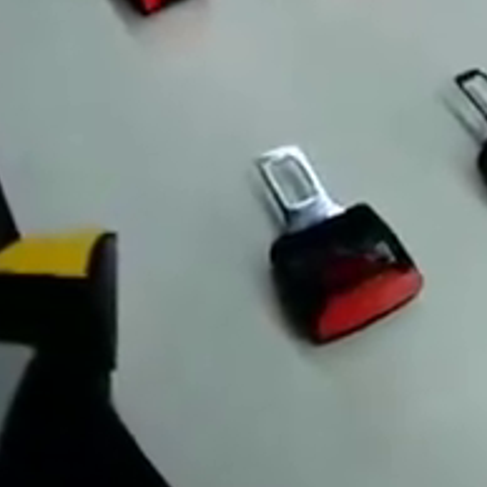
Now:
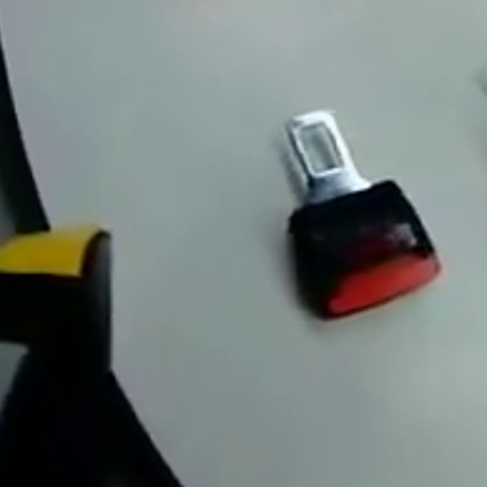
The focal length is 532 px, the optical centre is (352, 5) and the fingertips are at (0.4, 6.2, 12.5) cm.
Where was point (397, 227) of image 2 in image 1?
[375, 246]
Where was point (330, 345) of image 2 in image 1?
[321, 367]
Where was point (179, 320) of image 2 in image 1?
[173, 357]
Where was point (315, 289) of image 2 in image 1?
[302, 315]
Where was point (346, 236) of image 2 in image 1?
[325, 260]
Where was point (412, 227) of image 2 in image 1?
[390, 245]
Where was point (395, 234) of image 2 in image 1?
[374, 254]
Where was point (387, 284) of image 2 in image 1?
[372, 303]
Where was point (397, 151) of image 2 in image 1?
[368, 175]
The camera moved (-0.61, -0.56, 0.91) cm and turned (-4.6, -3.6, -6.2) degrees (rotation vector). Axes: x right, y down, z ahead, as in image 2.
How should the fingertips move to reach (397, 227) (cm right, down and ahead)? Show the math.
Match in image 1: (375, 246)
Lens distortion: too large to triangulate
Depth by eye ≈ 19.2 cm
Right of the camera ≈ 1.7 cm
Down from the camera ≈ 8.6 cm
From the fingertips = (right, down, depth) − fingertips = (1.7, 8.6, 19.2) − (0.4, 6.2, 12.5) = (1.3, 2.4, 6.7) cm
Would closing now pinch that exact spot? no
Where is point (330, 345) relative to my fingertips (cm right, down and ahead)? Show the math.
Match in image 1: (321, 367)
Lens distortion: too large to triangulate
Depth by eye ≈ 17.6 cm
Right of the camera ≈ -0.9 cm
Down from the camera ≈ 13.2 cm
From the fingertips = (right, down, depth) − fingertips = (-0.9, 13.2, 17.6) − (0.4, 6.2, 12.5) = (-1.3, 7.0, 5.1) cm
Would closing now pinch that exact spot? no
